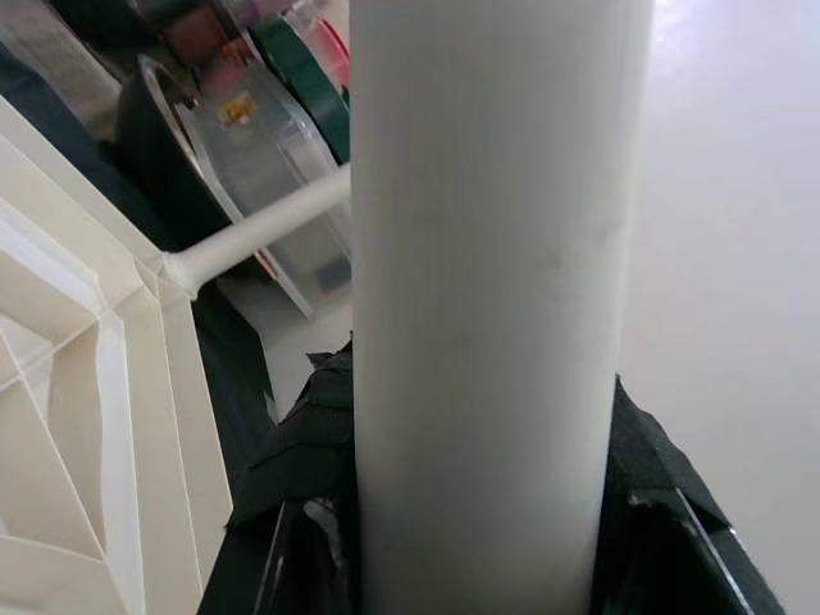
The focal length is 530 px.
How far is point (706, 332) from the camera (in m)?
0.600
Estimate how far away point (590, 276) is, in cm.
5.7
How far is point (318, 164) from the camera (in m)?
0.640
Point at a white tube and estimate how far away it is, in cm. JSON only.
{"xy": [496, 108], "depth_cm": 5.5}
